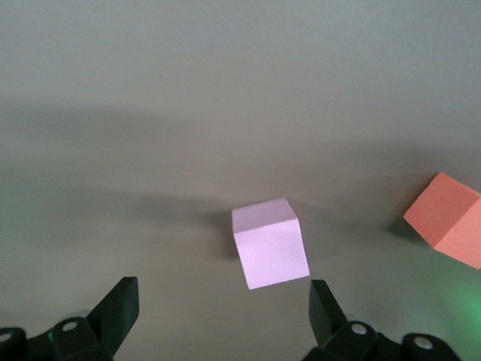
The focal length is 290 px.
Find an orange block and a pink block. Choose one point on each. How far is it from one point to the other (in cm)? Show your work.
Orange block: pixel (449, 220), depth ≈ 27.2 cm
Pink block: pixel (270, 242), depth ≈ 25.6 cm
Offset in the image plane ≈ 17.1 cm
Depth offset = 27.2 - 25.6 = 1.6 cm
Distance = √(offset in the image plane² + depth offset²) = √(17.1² + 1.6²) = 17.2 cm
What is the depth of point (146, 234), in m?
0.32
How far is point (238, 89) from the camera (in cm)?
26.6
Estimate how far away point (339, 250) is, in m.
0.34
